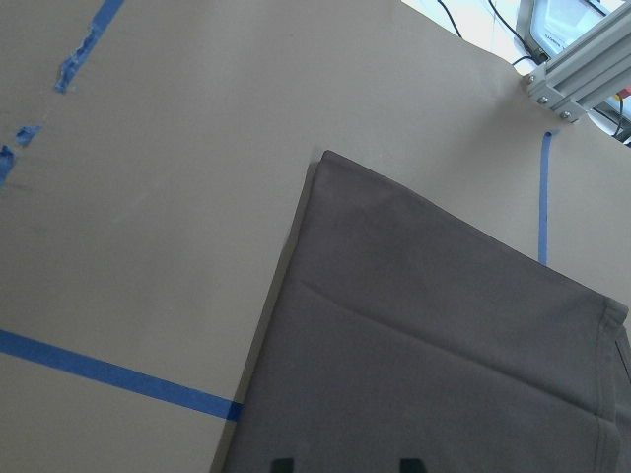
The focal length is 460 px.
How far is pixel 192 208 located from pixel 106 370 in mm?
107

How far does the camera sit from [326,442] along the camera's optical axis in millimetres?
274

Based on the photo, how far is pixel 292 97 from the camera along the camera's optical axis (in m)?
0.355

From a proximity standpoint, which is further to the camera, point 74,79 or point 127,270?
point 74,79

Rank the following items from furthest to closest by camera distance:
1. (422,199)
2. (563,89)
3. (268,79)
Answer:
(563,89) → (422,199) → (268,79)

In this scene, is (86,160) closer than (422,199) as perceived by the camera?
Yes

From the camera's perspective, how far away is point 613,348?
41.2 cm

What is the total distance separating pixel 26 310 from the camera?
235 mm

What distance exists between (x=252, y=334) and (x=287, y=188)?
10.6 cm

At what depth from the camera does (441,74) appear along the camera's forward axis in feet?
1.442

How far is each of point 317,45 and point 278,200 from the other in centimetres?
15.3

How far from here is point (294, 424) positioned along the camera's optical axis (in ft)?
0.884

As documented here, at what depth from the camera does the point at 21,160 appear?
258mm

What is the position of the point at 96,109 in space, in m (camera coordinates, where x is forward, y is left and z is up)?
(0.286, 0.137, 0.081)

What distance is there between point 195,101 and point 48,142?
0.317 ft

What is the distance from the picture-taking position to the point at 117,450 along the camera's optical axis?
0.231 m

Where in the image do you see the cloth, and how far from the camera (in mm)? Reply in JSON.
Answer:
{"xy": [423, 354], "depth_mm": 325}

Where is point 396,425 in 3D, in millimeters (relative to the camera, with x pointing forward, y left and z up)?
(298, -52, -121)
